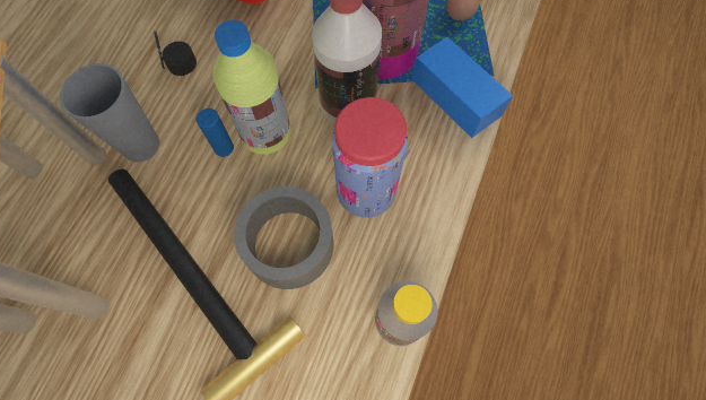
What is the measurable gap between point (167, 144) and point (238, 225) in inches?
6.82

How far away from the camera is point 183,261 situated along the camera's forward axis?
459 millimetres

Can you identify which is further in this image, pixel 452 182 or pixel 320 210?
pixel 452 182

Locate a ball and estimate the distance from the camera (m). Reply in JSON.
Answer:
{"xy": [462, 3], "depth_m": 0.574}

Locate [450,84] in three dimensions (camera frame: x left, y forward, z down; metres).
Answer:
(-0.108, 0.520, -0.129)

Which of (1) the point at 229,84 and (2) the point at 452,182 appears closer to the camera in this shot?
(1) the point at 229,84

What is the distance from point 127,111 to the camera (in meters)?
0.450

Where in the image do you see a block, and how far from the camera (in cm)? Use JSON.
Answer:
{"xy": [460, 86], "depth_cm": 51.8}

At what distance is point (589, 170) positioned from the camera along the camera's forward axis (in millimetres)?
1305

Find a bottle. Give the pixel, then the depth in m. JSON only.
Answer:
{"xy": [346, 49], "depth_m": 0.432}

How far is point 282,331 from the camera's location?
16.96 inches

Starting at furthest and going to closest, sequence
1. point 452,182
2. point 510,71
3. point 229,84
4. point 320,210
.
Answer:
point 510,71 > point 452,182 > point 320,210 > point 229,84

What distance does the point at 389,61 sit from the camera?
1.785ft

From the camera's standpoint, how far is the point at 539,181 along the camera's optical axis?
4.241ft

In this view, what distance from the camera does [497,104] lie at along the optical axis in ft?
1.670

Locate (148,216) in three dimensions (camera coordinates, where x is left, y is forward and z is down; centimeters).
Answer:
(22.6, 47.8, 1.8)

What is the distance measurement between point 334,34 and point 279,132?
5.19 inches

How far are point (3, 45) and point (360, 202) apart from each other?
357 millimetres

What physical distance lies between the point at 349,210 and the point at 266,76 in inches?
6.53

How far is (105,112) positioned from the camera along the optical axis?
16.81 inches
